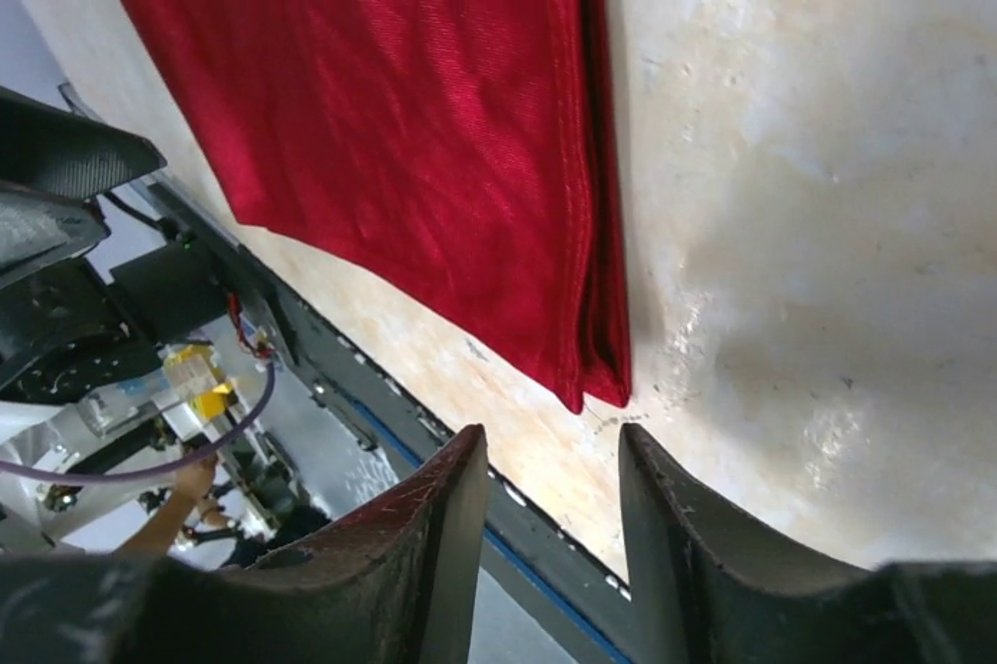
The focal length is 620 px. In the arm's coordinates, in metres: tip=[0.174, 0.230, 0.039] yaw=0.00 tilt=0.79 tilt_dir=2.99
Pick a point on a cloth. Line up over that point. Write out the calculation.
Cloth: pixel (398, 118)
Going straight down, the gripper lands at: (622, 380)
Gap right in the picture ≈ -0.084 m
Gap up in the picture ≈ 0.045 m
Picture right, in the arm's axes = (cos(yaw), sin(yaw)) = (cos(0.00), sin(0.00)) = (1.000, 0.000)
Picture up, in the arm's axes = (-sin(yaw), cos(yaw)) = (0.000, 1.000)
Move = gap right * picture right + gap up * picture up = -0.084 * (1.000, 0.000) + 0.045 * (0.000, 1.000) = (-0.084, 0.045) m
Target = tip + move = (0.174, 0.230) + (-0.084, 0.045) = (0.090, 0.275) m
Distance to move = sqrt((-0.084)^2 + 0.045^2) = 0.095 m
Lined up to begin with (within 0.02 m)? 0.095 >= 0.02, so no
